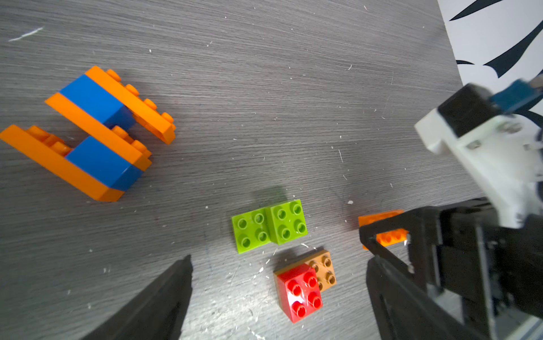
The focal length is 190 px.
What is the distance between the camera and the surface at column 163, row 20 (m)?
0.196 meters
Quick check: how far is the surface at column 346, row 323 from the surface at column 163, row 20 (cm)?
35.8 centimeters
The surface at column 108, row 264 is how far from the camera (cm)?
14.3 centimeters
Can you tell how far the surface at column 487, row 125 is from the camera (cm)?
12.4 centimeters
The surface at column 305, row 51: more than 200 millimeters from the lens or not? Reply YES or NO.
YES
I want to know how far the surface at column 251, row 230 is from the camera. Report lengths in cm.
17.7 centimeters
